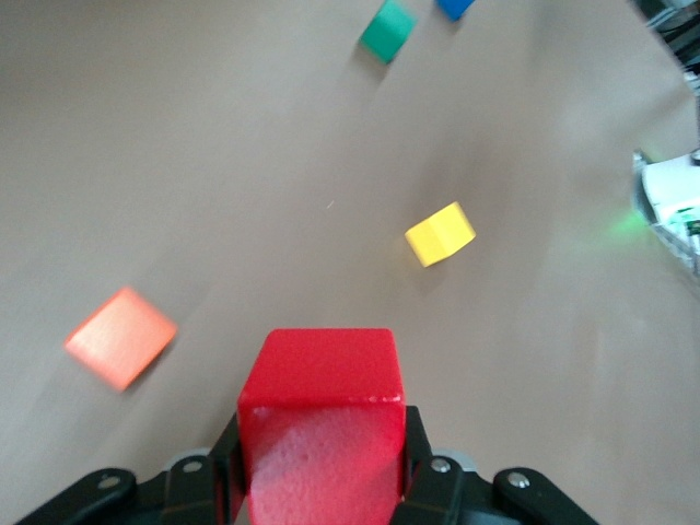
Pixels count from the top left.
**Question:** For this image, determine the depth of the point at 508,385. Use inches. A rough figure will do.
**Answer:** 21

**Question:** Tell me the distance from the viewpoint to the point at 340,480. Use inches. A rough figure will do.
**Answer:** 5

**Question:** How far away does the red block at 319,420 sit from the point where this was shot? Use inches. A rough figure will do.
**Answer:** 5

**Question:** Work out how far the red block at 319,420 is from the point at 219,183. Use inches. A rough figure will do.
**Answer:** 13

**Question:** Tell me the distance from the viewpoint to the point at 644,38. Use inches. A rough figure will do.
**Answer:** 47

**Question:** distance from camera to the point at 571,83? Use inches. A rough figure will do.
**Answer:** 34

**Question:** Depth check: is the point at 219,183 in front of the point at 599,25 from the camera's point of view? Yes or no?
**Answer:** Yes

